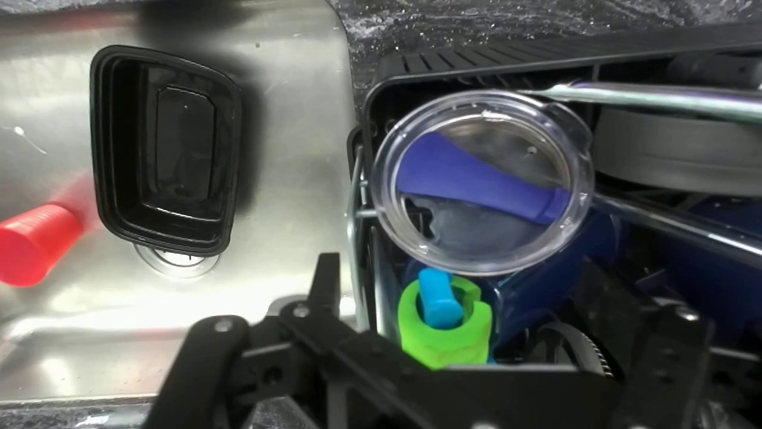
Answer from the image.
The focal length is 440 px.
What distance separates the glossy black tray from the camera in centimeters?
51.6

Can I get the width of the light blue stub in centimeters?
1.4

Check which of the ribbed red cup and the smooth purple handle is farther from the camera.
ribbed red cup

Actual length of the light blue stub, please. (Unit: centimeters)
2.3

